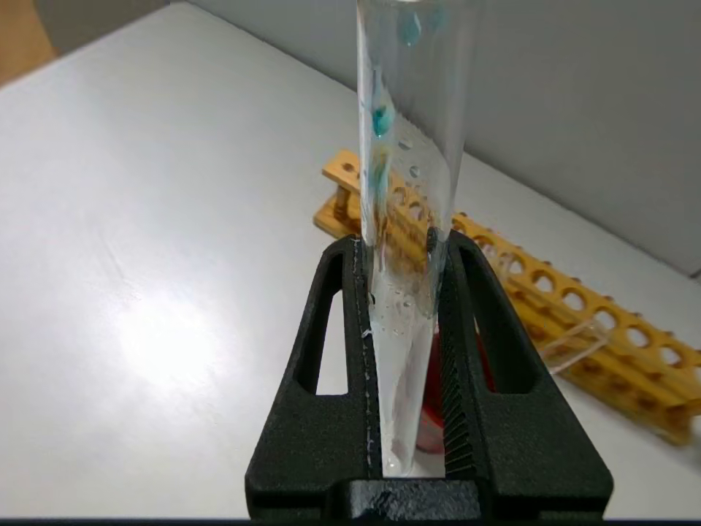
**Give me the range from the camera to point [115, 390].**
Somewhere near 37.9 centimeters.

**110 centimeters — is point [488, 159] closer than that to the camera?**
Yes.

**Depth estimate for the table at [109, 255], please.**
Its depth is about 44.7 centimeters.

